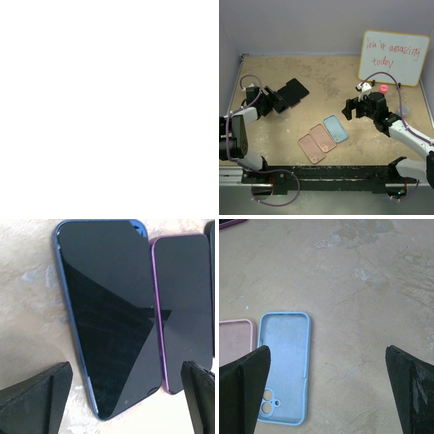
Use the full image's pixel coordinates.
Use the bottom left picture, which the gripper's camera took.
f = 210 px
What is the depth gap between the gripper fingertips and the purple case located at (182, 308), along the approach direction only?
6.5 cm
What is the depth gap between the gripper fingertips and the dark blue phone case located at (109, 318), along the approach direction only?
2.8 cm
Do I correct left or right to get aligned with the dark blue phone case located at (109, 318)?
Left
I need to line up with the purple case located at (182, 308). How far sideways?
Right: 4.8 cm
